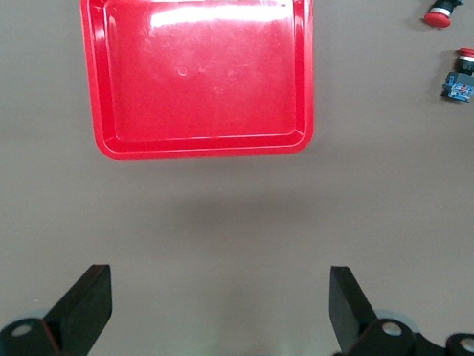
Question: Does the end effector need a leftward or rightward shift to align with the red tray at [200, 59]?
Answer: left

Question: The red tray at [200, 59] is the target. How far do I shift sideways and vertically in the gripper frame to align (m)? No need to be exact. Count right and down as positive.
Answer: [-0.06, -0.14]

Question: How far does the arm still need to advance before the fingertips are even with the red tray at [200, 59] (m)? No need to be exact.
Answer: 0.41

